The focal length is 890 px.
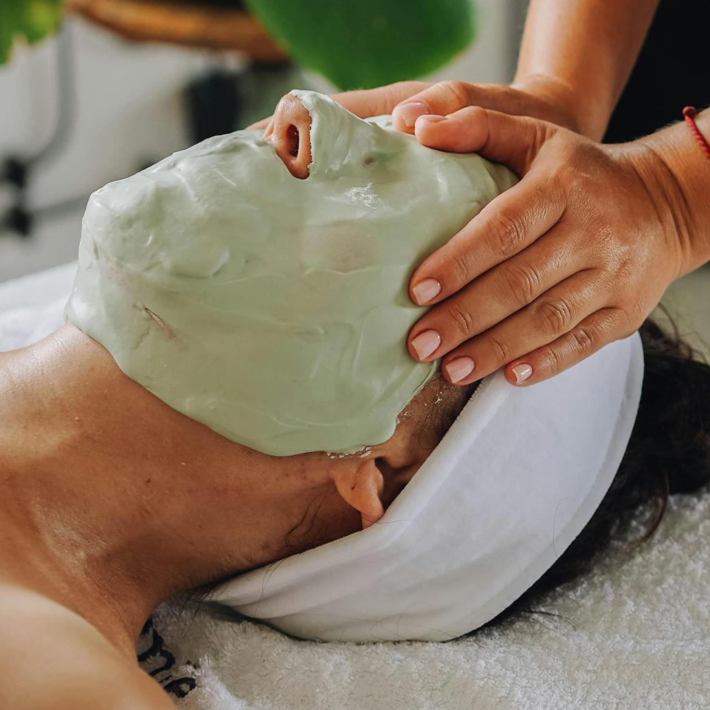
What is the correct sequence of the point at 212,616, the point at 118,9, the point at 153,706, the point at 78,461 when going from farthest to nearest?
the point at 118,9 > the point at 212,616 > the point at 78,461 > the point at 153,706

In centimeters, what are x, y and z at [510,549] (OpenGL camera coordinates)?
(18, -23, -106)

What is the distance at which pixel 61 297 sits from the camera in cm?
161

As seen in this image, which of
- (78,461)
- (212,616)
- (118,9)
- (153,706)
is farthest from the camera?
(118,9)

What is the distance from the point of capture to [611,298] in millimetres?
963

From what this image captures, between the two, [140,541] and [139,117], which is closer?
[140,541]

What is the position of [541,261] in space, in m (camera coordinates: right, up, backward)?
(0.19, 0.10, -0.92)

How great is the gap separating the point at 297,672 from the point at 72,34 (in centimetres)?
202

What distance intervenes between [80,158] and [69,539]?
1.88 metres

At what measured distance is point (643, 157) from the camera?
1.03 meters

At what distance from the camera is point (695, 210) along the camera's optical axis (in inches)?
40.1

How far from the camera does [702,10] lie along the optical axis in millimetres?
1649

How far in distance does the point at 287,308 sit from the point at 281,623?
44cm

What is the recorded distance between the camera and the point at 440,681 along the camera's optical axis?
3.21 feet

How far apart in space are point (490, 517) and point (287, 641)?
0.28 meters

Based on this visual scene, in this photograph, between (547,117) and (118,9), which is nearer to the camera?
(547,117)

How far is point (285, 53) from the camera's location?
2.59 metres

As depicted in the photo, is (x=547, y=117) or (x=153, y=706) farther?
(x=547, y=117)

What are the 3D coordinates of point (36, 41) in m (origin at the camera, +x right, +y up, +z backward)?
(-0.65, 0.64, -1.83)

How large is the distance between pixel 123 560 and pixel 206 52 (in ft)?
6.38

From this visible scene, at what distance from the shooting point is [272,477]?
93 cm

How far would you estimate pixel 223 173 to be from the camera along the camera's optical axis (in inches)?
35.0

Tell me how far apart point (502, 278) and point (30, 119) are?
194 centimetres
